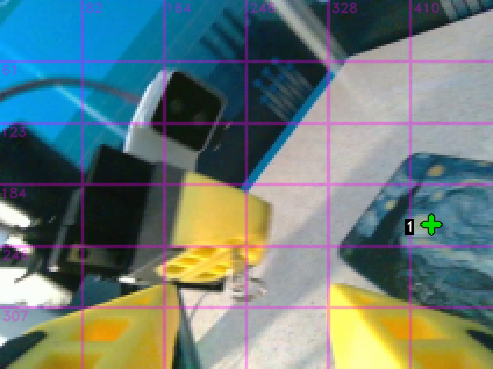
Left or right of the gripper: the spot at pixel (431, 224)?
Right.
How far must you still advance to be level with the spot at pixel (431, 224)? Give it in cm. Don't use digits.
Thirteen centimetres.
